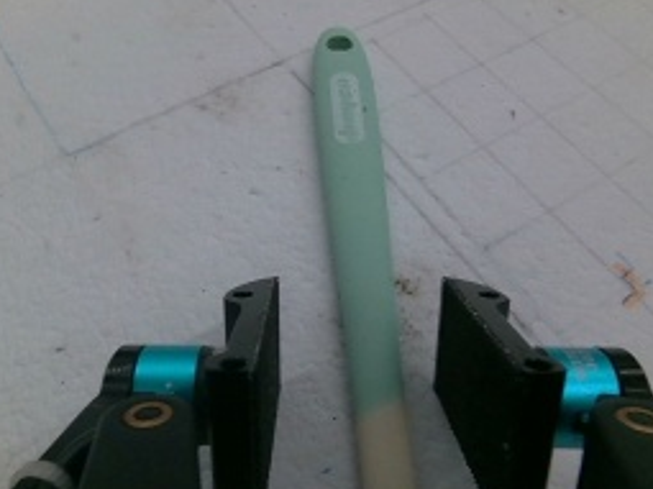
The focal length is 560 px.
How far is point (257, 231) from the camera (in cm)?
12.8
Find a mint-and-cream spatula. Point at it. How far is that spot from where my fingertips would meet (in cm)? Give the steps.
Where the fingertips would meet: pixel (354, 335), depth ≈ 11.4 cm
Mint-and-cream spatula: pixel (367, 285), depth ≈ 11.8 cm
Ahead = object depth - fingertip depth = 11.8 - 11.4 = 0.4 cm
Right of the fingertips ≈ 0.3 cm
Down from the fingertips ≈ -1.0 cm
Straight-line distance = √(ahead² + right² + down²) = √(0.4² + 0.3² + (-1.0)²) = 1.1 cm
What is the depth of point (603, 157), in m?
0.138
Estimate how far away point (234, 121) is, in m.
0.144
